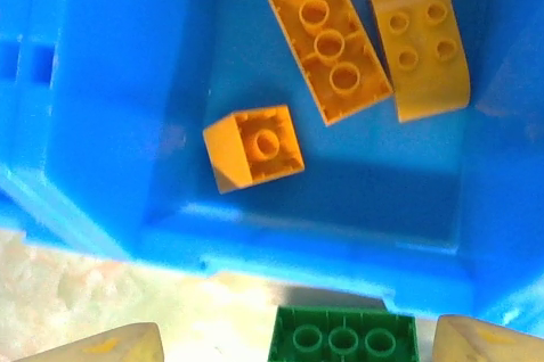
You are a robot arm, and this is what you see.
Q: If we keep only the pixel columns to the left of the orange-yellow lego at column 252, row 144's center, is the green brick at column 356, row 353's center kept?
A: no
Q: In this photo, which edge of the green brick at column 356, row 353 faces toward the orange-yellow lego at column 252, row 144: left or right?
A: left
